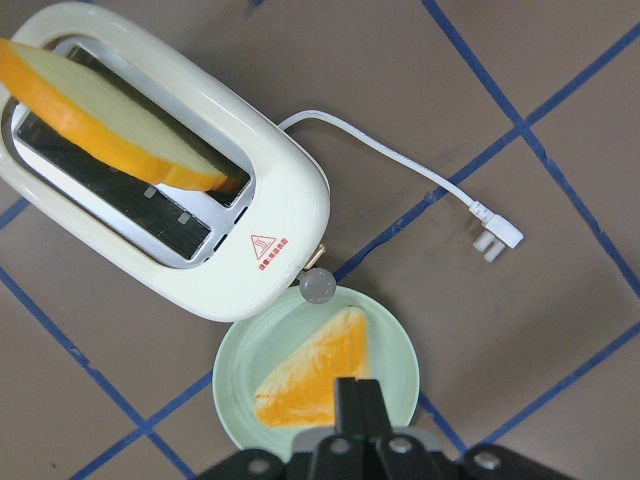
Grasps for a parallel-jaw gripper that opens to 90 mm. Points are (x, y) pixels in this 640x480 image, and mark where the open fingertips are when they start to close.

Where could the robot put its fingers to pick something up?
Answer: [[459, 249], [499, 203]]

